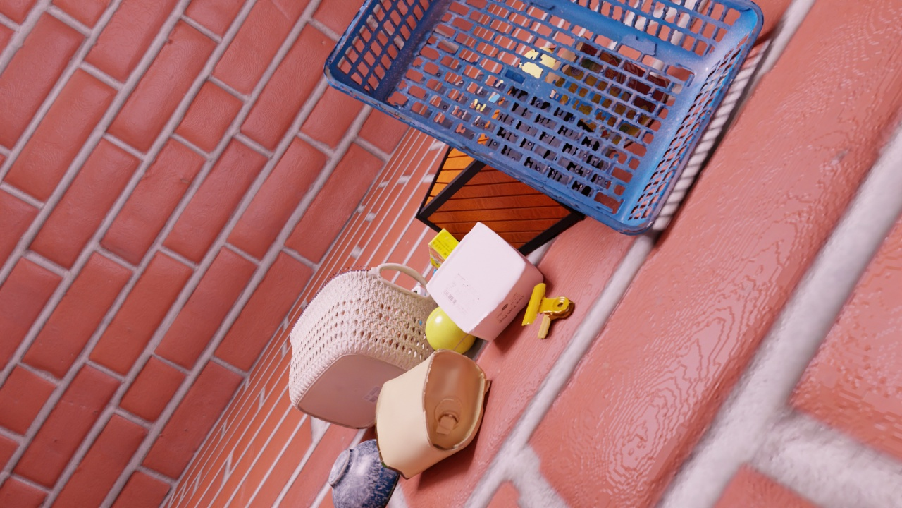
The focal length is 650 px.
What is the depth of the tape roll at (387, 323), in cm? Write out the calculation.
Edges: (360, 320), (422, 320)
Real span ≈ 10.2 cm
Span in the image = 422 - 360 = 62 px
Distance from the camera = focal length × real span / span in the image = 650 × 10.2 / 62 = 106.9 cm
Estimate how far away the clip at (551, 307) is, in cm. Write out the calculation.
Edges: (565, 296), (538, 338)
Real span ≈ 5.0 cm
Span in the image = √((565 - 538)² + (338 - 296)²) = 50 px
Distance from the camera = focal length × real span / span in the image = 650 × 5.0 / 50 = 65.0 cm
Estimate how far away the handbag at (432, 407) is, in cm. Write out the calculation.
Edges: (378, 449), (489, 380)
Real span ≈ 14.3 cm
Span in the image = √((489 - 378)² + (449 - 380)²) = 131 px
Distance from the camera = focal length × real span / span in the image = 650 × 14.3 / 131 = 71.0 cm
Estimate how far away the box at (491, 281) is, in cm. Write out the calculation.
Edges: (514, 248), (452, 321)
Real span ≈ 11.3 cm
Span in the image = √((514 - 452)² + (321 - 248)²) = 96 px
Distance from the camera = focal length × real span / span in the image = 650 × 11.3 / 96 = 76.5 cm
